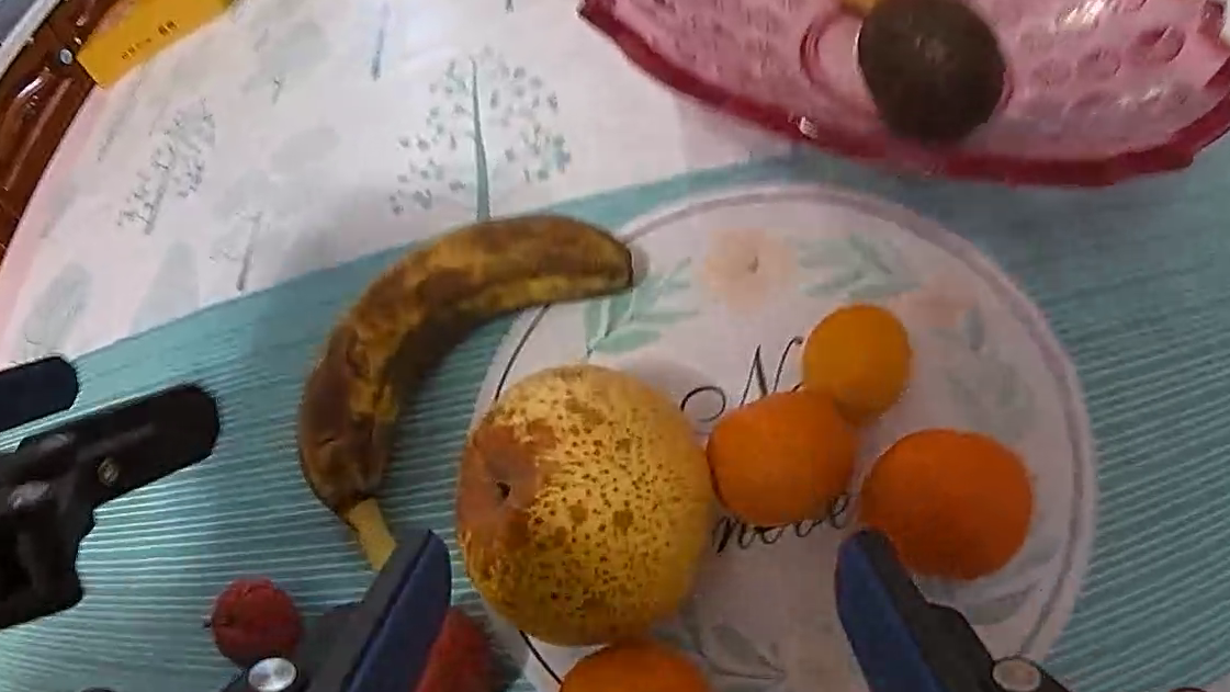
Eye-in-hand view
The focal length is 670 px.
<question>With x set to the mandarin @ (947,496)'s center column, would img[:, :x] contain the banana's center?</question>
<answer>yes</answer>
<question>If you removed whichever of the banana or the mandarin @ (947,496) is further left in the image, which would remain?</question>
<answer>the mandarin</answer>
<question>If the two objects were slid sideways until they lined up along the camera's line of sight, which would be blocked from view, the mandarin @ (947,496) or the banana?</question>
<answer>the banana</answer>
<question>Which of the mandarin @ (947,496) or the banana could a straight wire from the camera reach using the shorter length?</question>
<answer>the mandarin</answer>
